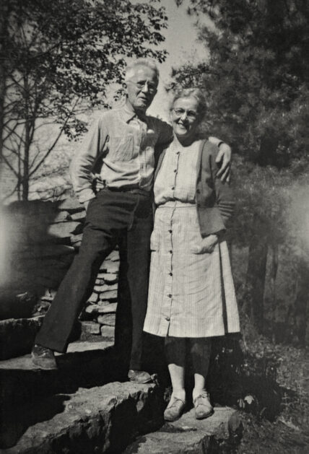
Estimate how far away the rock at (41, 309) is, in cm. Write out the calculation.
Opposite edges: (45, 300), (36, 317)
True size ≈ 19.6 cm
Size in pixels = sqrt((45 - 36)^2 + (317 - 300)^2) = 19 px
Focal length ≈ 410 px
Depth = focal length * true size / size in pixels = 410 * 19.6 / 19 = 422.9 cm
